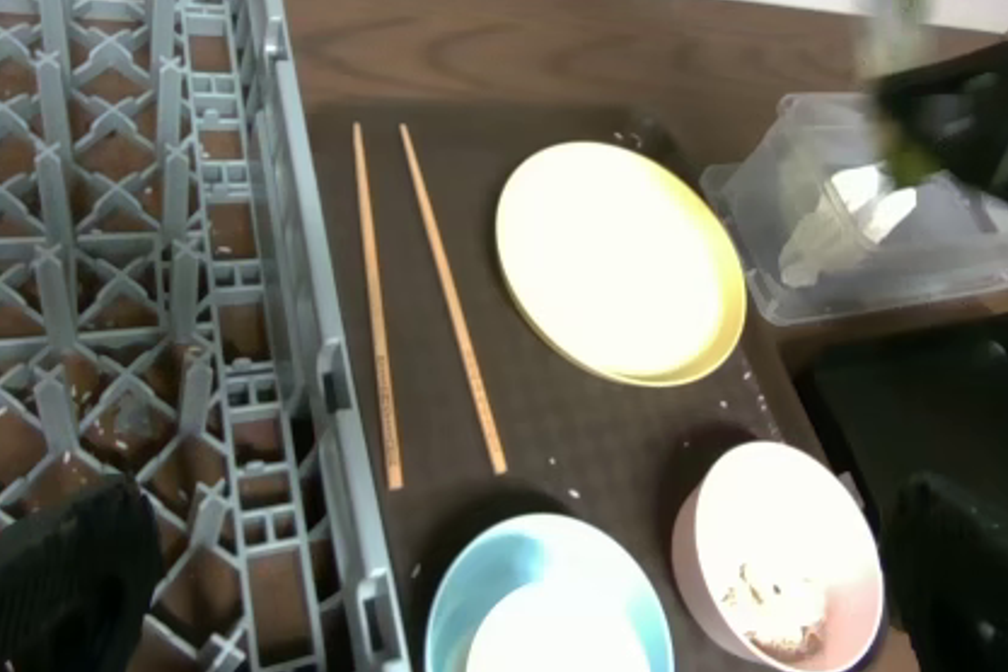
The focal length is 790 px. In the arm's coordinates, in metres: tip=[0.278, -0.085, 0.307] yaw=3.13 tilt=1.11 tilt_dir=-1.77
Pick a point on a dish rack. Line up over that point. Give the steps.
Dish rack: at (35, 303)
Going straight down, the gripper lands: below the image
Offset right in the image ≈ -0.131 m
Offset up in the image ≈ 0.165 m
Image right, in the arm's axes = (cos(yaw), sin(yaw)) = (cos(3.13), sin(3.13)) = (-1.000, 0.012)
Image up, in the arm's axes = (-sin(yaw), cos(yaw)) = (-0.012, -1.000)
Move = offset right × image right + offset up × image up = -0.131 × (-1.000, 0.012) + 0.165 × (-0.012, -1.000) = (0.129, -0.167) m
Target = tip + move = (0.278, -0.085) + (0.129, -0.167) = (0.407, -0.252) m
Length of the move = √(0.129² + (-0.167)²) = 0.211 m
Lined up before the move (within 0.02 m)? 0.211 ≥ 0.02, so no
